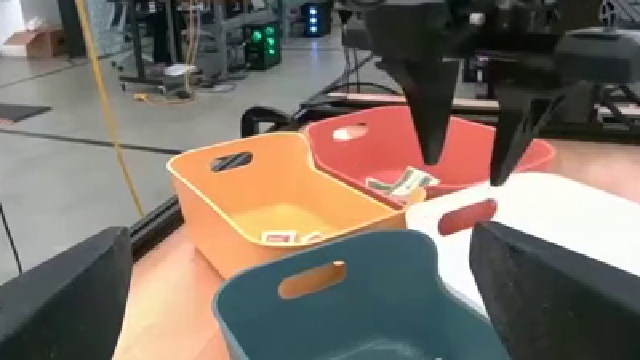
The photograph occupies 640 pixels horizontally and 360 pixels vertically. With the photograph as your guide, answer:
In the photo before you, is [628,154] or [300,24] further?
[300,24]

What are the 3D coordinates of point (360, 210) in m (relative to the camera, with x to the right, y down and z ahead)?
(0.033, 0.026, 0.460)

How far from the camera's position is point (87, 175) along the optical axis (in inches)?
89.47

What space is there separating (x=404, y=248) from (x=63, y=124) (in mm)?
3107

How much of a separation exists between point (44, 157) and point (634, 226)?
8.773 ft

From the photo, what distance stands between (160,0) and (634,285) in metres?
4.085

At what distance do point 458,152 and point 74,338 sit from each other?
0.518 metres

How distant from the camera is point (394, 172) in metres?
0.627

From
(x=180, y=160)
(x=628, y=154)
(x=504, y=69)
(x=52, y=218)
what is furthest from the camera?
(x=52, y=218)

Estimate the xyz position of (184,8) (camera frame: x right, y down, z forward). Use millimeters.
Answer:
(-1026, -1300, 3768)

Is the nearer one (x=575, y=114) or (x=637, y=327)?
(x=637, y=327)

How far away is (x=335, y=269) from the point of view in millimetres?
339

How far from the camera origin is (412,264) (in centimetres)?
33.9

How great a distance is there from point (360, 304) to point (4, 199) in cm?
218.6

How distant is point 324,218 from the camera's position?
1.668ft

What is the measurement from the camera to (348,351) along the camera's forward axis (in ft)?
1.147

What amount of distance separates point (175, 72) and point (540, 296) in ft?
11.669

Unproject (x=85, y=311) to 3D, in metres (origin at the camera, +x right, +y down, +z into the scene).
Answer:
(-0.038, 0.021, 0.081)

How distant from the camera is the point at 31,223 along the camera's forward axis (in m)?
1.882

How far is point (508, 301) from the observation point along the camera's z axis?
0.326ft

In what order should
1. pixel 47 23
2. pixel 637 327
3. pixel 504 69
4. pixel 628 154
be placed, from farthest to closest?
pixel 47 23
pixel 628 154
pixel 504 69
pixel 637 327

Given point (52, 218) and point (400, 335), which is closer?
point (400, 335)

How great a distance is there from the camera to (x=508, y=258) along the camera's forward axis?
0.099 m
